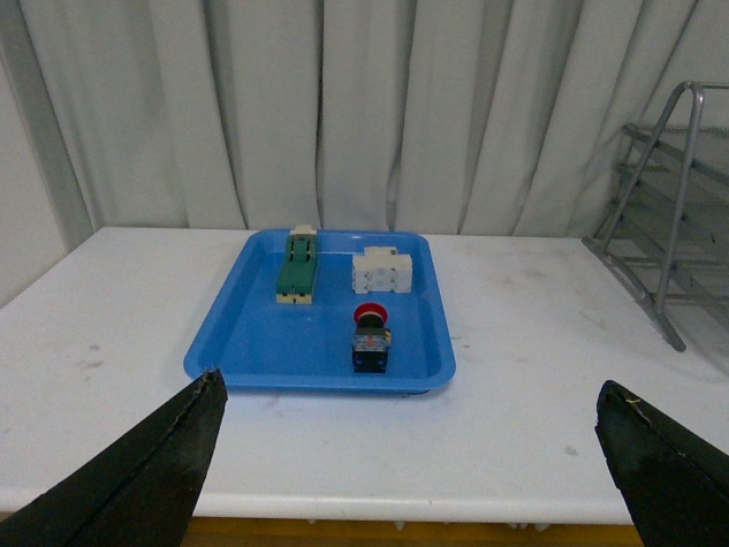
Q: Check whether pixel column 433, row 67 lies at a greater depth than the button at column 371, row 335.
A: Yes.
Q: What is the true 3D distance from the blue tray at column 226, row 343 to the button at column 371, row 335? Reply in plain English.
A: 16.1 cm
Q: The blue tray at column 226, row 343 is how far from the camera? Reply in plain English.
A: Its depth is about 50.0 cm.
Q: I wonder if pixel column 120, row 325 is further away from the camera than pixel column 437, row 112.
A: No.
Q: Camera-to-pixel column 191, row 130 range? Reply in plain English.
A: That's 63.5 cm.
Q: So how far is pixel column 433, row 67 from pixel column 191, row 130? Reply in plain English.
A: Roughly 33.7 cm.
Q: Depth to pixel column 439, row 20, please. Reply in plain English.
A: I'd say 55.8 cm.
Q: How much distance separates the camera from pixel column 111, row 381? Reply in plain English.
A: It's 45.1 cm away.
